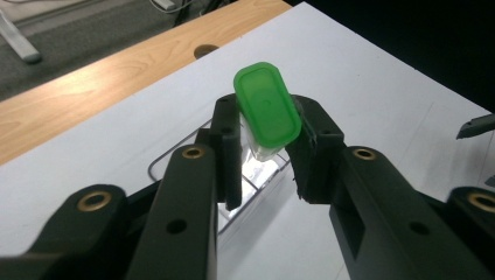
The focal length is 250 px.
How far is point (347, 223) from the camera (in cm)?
8.0
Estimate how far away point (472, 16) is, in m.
0.450
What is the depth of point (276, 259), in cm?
23.3
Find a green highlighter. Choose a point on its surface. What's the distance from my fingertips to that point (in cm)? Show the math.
Where the fingertips would meet: at (258, 129), depth ~ 10.8 cm
Green highlighter: at (269, 112), depth ~ 9.4 cm
Forward = object depth - fingertip depth = 9.4 - 10.8 = -1.4 cm
Right of the fingertips ~ 0.3 cm
Down from the fingertips ~ -0.6 cm
Total distance = sqrt(forward**2 + right**2 + down**2) = sqrt((-1.4)**2 + 0.3**2 + (-0.6)**2) = 1.6 cm
